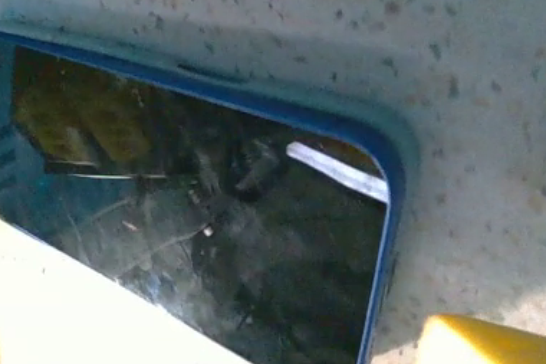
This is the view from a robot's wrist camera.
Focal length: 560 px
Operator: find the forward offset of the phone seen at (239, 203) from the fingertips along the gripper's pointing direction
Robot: 48 mm ahead.
